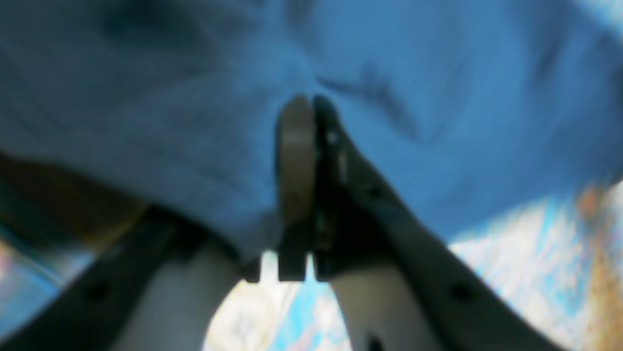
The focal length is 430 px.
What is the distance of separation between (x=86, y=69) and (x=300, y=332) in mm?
140

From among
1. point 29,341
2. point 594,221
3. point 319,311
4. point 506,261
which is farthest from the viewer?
point 594,221

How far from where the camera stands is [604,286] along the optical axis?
39.2 cm

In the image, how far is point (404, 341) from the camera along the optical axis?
6.9 cm

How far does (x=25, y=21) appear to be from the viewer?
0.124 m

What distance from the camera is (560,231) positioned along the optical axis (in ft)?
1.136

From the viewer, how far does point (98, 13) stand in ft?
0.440

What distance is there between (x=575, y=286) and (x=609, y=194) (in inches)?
4.15

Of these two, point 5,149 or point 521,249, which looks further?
point 521,249

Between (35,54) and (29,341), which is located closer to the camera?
(29,341)

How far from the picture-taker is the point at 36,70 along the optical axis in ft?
0.406

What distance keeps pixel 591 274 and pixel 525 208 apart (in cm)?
12.8

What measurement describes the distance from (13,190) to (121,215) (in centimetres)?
3.4

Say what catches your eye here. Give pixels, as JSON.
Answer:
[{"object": "t-shirt", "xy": [152, 43]}]

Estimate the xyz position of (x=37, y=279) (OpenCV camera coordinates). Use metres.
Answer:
(-0.088, 0.033, 0.137)

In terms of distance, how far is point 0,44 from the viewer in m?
0.120

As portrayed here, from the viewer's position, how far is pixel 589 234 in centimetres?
38.0

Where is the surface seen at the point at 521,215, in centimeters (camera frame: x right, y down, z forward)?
(14.2, 2.7, 30.5)
